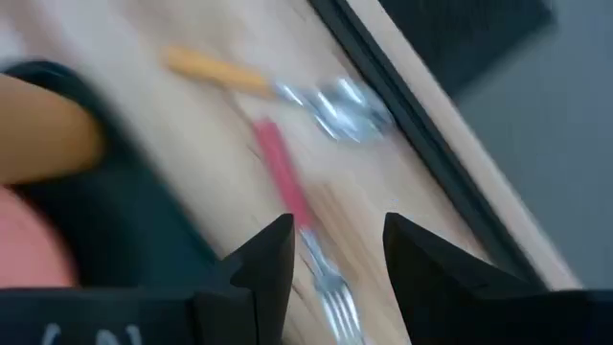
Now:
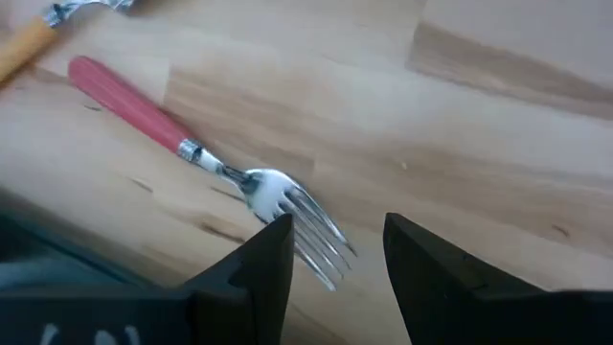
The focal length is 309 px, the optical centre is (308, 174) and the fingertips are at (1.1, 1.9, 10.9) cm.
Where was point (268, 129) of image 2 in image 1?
[348, 247]
